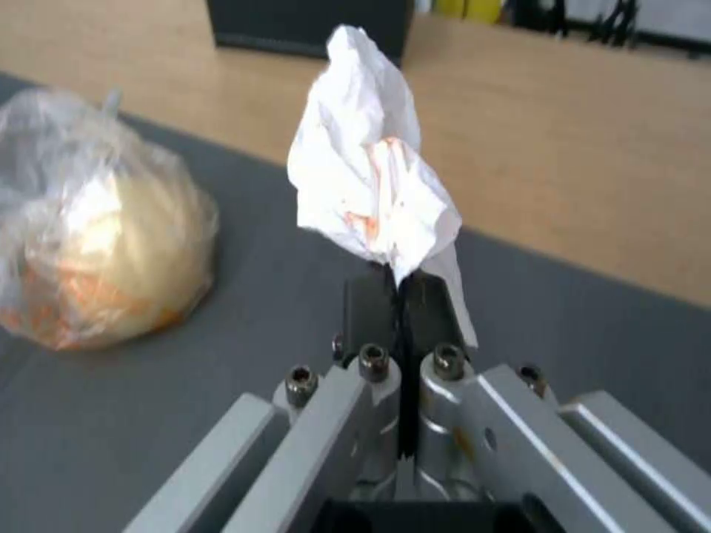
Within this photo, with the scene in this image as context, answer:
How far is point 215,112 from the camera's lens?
320mm

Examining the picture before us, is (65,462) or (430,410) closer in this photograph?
(430,410)

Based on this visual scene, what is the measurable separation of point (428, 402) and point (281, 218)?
0.586 ft

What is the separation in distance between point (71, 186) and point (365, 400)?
179 mm

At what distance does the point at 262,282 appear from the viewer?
0.217m

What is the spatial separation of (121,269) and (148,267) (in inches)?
0.45

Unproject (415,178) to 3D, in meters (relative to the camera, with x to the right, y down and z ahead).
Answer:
(0.018, -0.022, 0.116)

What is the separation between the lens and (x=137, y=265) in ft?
0.578

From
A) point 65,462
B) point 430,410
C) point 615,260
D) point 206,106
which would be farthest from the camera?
point 206,106

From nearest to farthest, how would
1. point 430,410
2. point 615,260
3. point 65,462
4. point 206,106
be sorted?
point 430,410 → point 65,462 → point 615,260 → point 206,106

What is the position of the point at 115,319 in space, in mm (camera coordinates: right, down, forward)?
(-120, 19, 177)

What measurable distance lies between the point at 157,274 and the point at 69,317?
1.73 inches

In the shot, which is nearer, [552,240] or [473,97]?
[552,240]

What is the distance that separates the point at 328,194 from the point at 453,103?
0.245 meters

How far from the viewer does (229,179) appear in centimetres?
26.8

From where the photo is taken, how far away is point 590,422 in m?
0.073

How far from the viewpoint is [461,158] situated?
28.4 cm

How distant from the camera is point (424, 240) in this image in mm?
116

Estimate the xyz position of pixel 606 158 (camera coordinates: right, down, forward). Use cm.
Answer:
(19.8, -6.6, 28.5)

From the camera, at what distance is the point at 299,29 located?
0.358 m

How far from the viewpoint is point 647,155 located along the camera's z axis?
0.937 feet

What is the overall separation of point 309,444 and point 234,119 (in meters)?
0.294

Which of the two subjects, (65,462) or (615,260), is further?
(615,260)
